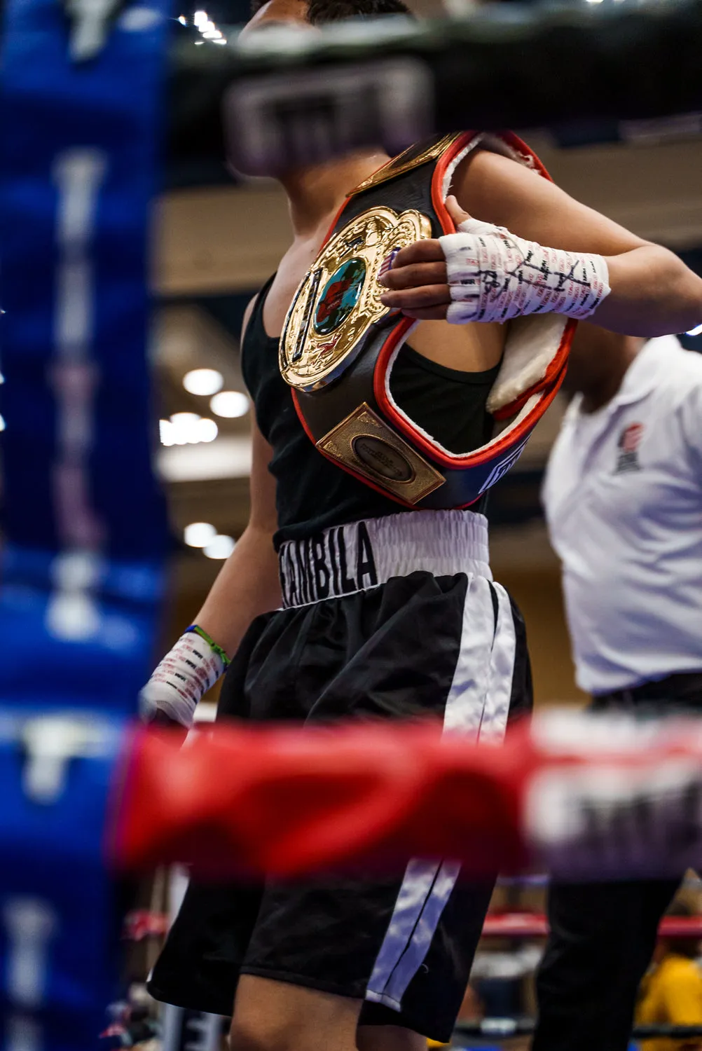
Judging by the image, how wide do you think the white hand wrap tape at (517, 275) is?
A: 0.17 m
B: 0.04 m
C: 0.08 m
D: 0.02 m
C
Measure longest side of the black and white boxing shorts at (363, 666).
A: 0.74 m
B: 0.52 m
B
What's the depth to the white hand wrap tape at (517, 275)?
A: 4.86 m
B: 1.68 m
C: 8.26 m
D: 2.86 m
B
Sanity check: how long is the white hand wrap tape at (517, 275) really?
A: 0.15 m
B: 0.31 m
A
0.1 m: is the black and white boxing shorts at (363, 666) wider than that?
A: No
B: Yes
B
